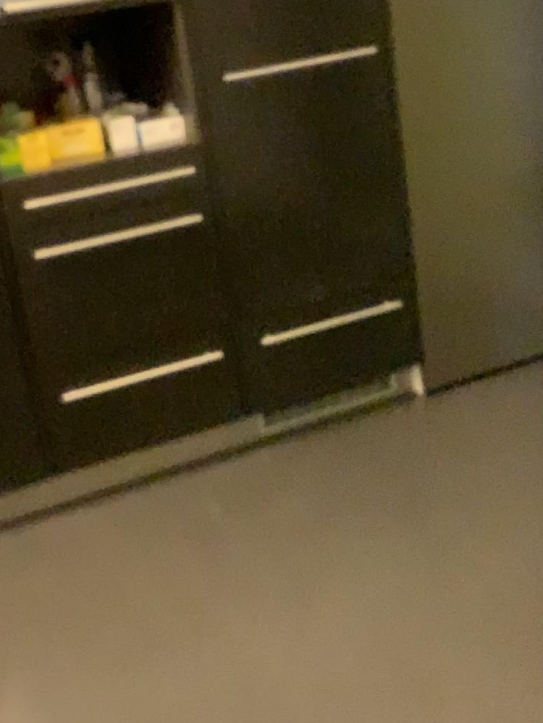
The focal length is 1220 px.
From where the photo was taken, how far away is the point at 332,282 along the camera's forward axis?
3.40 metres

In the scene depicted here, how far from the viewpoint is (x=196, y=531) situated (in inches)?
121

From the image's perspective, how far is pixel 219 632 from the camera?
2.62 metres

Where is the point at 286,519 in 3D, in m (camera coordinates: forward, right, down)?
(3.08, 0.04, 0.40)

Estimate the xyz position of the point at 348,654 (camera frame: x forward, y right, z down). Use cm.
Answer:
(248, 16, 59)

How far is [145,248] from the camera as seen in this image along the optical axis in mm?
3119

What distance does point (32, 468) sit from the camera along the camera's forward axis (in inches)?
124

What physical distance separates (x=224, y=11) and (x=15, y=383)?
3.54 feet

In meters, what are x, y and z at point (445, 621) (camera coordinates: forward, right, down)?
(2.55, 0.36, 0.54)

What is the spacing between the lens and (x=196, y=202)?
10.4 ft

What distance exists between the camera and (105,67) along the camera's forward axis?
11.0 ft

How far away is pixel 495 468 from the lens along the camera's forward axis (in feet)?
10.5

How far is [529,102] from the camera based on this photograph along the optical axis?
11.6 ft
